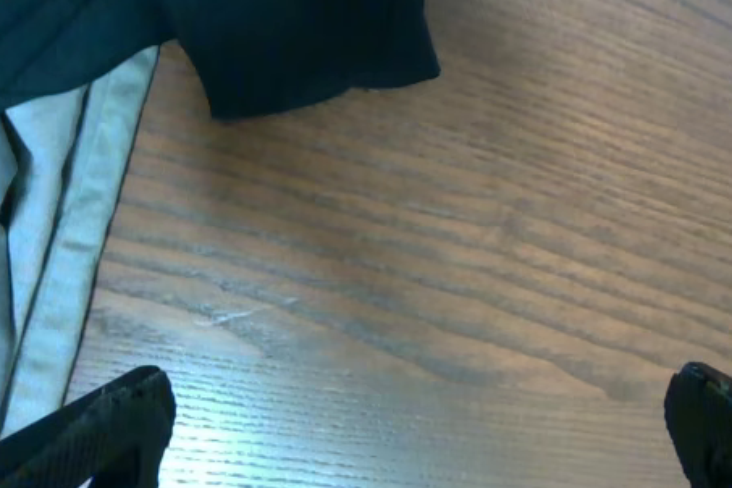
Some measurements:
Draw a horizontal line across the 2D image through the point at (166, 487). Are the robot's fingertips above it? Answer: Yes.
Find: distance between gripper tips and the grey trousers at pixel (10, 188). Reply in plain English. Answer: The grey trousers are 15.9 cm away.
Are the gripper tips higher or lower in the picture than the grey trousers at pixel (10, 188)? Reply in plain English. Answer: In the picture, the gripper tips appear lower than the grey trousers at pixel (10, 188).
